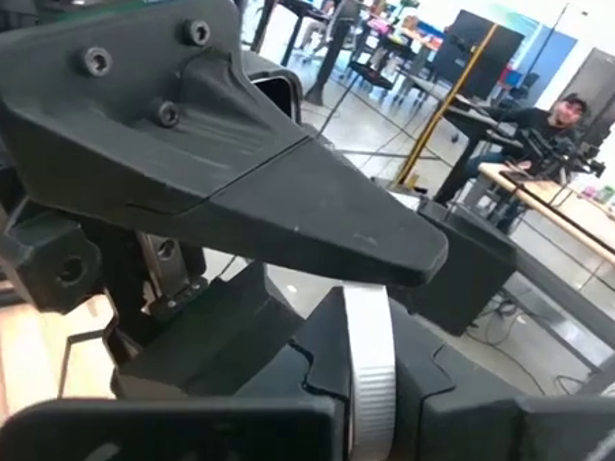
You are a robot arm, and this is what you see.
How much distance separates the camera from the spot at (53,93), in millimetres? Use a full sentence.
Looking through the camera, the spot at (53,93) is about 75 mm away.
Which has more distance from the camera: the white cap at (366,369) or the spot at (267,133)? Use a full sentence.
Depth comparison of the spot at (267,133) and the white cap at (366,369): the farther is the spot at (267,133).
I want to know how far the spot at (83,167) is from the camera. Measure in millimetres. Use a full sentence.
The camera sees the spot at (83,167) at a depth of 76 mm.
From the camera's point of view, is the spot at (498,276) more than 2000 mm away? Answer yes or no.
No.
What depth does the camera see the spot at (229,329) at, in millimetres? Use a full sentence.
Relative to the camera, the spot at (229,329) sits at a depth of 136 mm.
